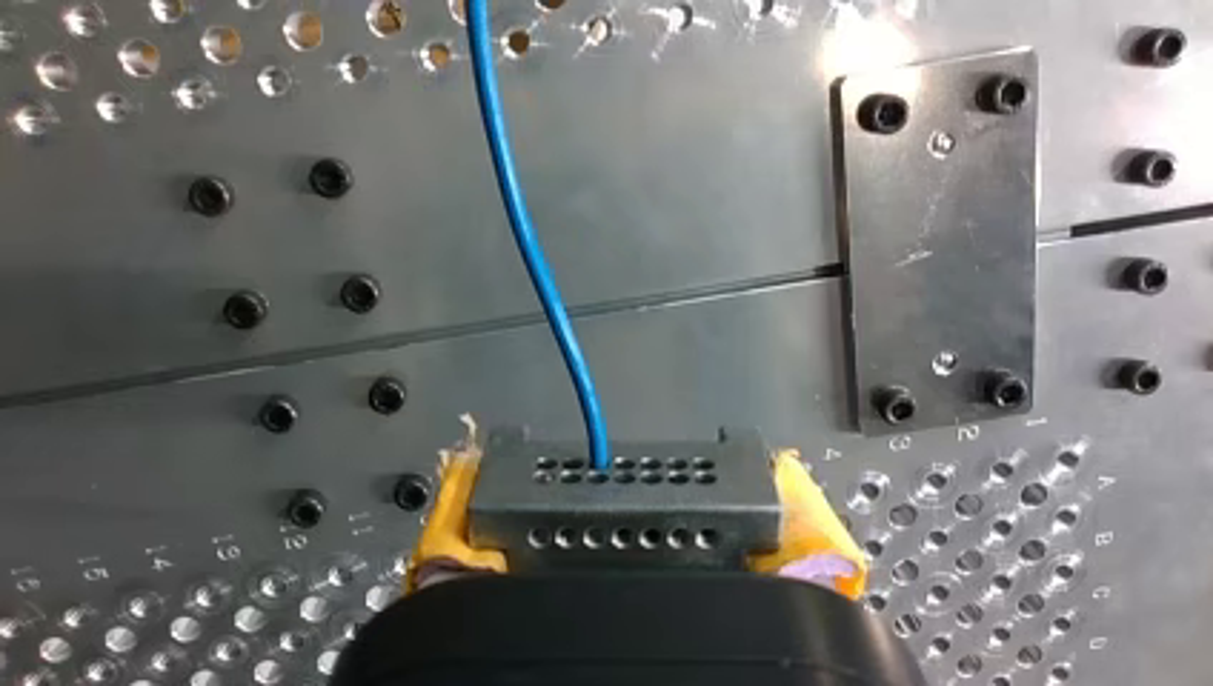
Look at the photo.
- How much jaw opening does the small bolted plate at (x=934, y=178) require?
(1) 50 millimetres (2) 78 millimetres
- 1
